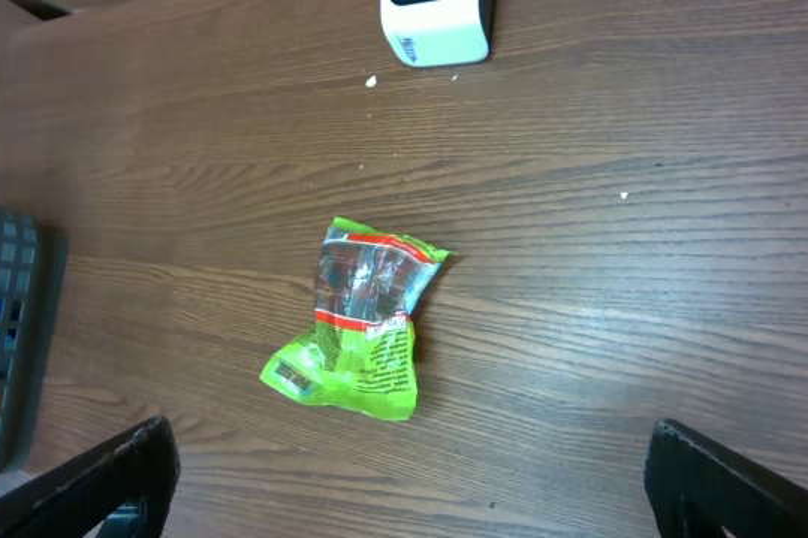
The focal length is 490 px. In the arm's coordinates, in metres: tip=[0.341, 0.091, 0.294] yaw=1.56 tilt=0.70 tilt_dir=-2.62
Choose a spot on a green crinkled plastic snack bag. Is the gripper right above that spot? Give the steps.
Green crinkled plastic snack bag: at (341, 366)
Where the gripper would land: (569, 371)
Offset right in the picture ≈ -0.177 m
Offset up in the picture ≈ 0.002 m
Picture right, in the arm's axes = (cos(yaw), sin(yaw)) = (cos(1.56), sin(1.56)) = (0.011, 1.000)
Picture up, in the arm's axes = (-sin(yaw), cos(yaw)) = (-1.000, 0.011)
Move = offset right × picture right + offset up × picture up = -0.177 × (0.011, 1.000) + 0.002 × (-1.000, 0.011) = (-0.004, -0.177) m
New position = tip + move = (0.341, 0.091) + (-0.004, -0.177) = (0.337, -0.086) m
Distance to move = √((-0.004)² + (-0.177)²) = 0.177 m
Lined up (within 0.02 m)? 0.177 ≥ 0.02, so no
